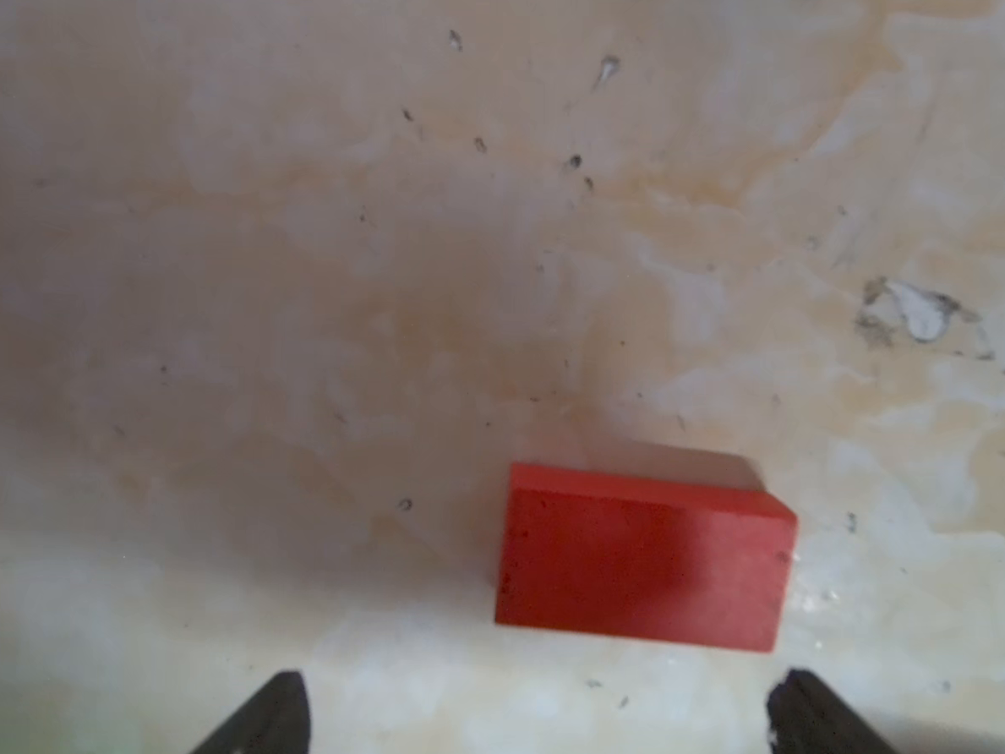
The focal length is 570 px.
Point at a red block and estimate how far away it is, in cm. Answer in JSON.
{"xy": [634, 559], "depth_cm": 11.7}
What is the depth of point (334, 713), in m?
0.14
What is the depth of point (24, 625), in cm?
13.0
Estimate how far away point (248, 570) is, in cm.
13.0
